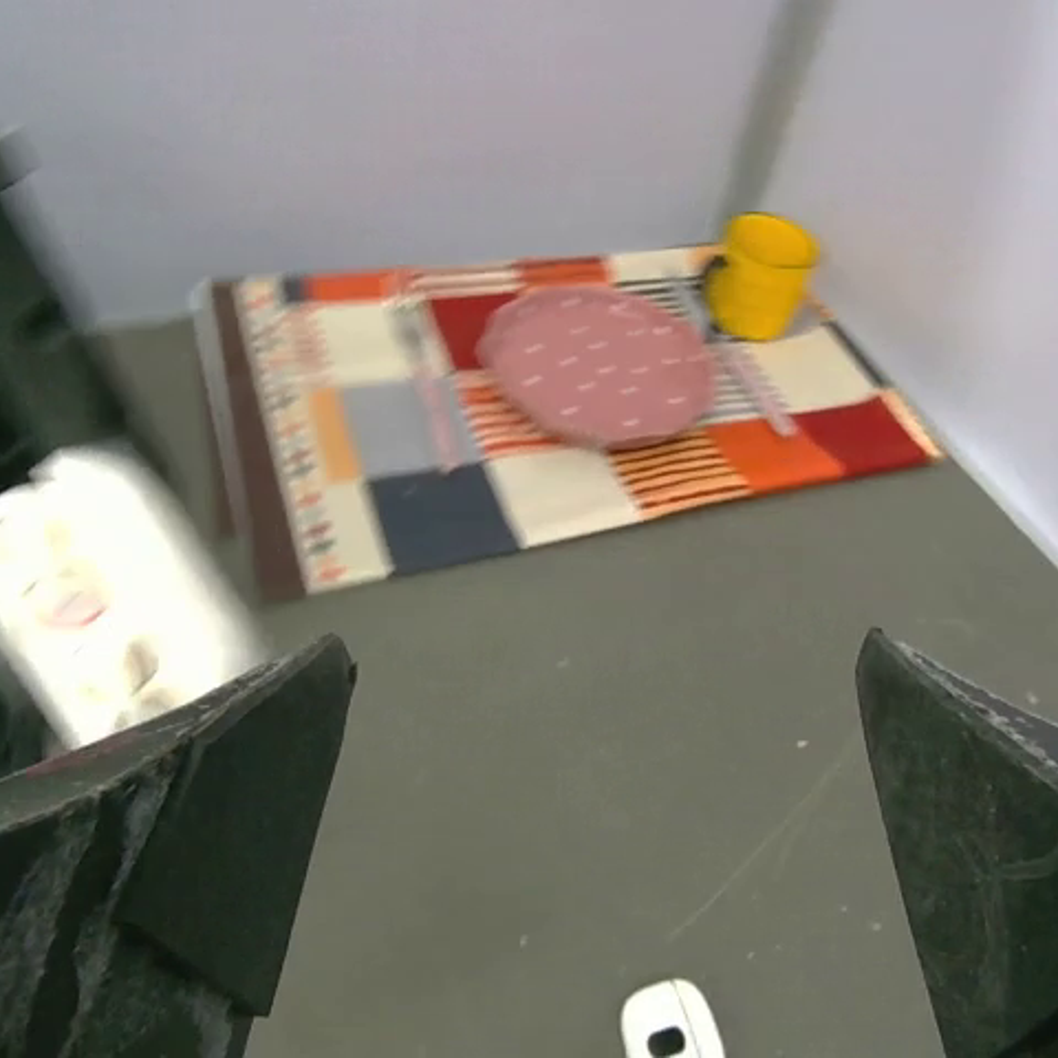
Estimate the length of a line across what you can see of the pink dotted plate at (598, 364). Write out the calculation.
Physical span ≈ 19.4 cm
Edges: (486, 366), (710, 366)
Apparent span = 710 − 486 = 224 px
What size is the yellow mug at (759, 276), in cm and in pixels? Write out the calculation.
Physical span ≈ 11.3 cm
Edges: (734, 336), (783, 220)
Apparent span = √((783 − 734)² + (336 − 220)²) = 126 px
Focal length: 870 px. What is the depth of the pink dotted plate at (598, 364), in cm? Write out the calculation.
Distance = focal length × physical span / apparent span = 870 × 19.4 / 224 = 75.3 cm
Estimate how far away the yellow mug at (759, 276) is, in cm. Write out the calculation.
Distance = focal length × physical span / apparent span = 870 × 11.3 / 126 = 78.0 cm
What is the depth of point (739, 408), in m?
0.745
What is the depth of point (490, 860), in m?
0.466
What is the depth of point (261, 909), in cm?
11.2
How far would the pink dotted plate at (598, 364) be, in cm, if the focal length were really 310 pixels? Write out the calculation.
Distance = focal length × physical span / apparent span = 310 × 19.4 / 224 = 26.8 cm
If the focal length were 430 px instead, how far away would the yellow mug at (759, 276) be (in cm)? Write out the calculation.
Distance = focal length × physical span / apparent span = 430 × 11.3 / 126 = 38.6 cm
